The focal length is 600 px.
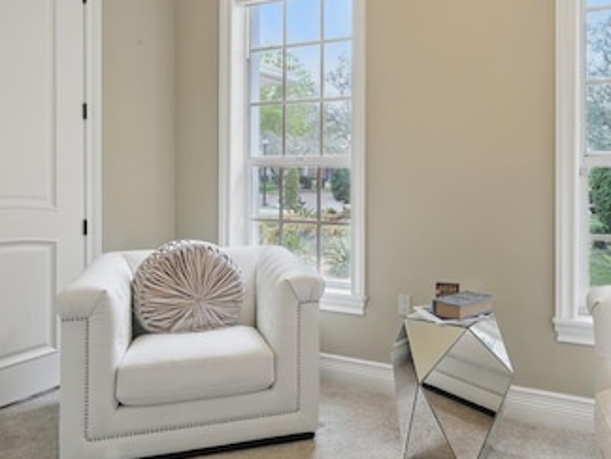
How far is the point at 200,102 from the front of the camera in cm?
376

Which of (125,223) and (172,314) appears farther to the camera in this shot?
(125,223)

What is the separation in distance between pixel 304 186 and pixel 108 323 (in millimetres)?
1469

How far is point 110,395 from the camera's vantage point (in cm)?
239

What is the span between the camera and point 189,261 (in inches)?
111

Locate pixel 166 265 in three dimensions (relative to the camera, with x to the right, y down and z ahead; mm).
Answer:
(-604, 150, 2811)

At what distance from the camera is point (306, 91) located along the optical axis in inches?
136

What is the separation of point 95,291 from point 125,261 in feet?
1.94

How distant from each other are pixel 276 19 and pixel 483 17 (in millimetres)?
1350

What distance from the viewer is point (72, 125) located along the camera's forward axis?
331 cm

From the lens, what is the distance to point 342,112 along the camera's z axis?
331 centimetres

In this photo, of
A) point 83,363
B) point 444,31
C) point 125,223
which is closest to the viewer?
point 83,363

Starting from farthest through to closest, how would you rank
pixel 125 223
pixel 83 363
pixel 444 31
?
pixel 125 223, pixel 444 31, pixel 83 363

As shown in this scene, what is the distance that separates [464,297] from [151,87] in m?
2.34

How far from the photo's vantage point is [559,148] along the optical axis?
2.54 m

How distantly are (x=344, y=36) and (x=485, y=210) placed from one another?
1.26 meters

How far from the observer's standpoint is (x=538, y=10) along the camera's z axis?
2539 mm

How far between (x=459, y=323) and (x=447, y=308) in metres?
0.09

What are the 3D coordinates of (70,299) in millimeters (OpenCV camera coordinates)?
(-839, 243, 2348)

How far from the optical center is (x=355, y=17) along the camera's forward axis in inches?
122

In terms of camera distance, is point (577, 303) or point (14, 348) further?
point (14, 348)

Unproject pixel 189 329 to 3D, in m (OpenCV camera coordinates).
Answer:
(-0.49, 0.43, 2.76)

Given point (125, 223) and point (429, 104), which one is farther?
point (125, 223)
